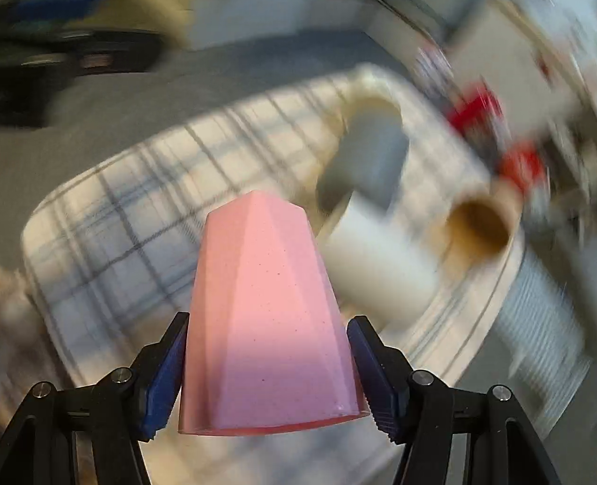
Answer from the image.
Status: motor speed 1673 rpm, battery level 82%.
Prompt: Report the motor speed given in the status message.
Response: 1673 rpm

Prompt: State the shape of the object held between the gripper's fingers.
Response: It is a tapered shape with flat, angled facets, narrower at the far end.

Prompt: Which has more distance from the camera: the spot at <511, 131> or the pink faceted cup at pixel <266, 332>?
Response: the spot at <511, 131>

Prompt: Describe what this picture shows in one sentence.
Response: A black gripper holds a pink faceted cup above a table with a plaid cover, where several cups and other objects are blurred in the background.

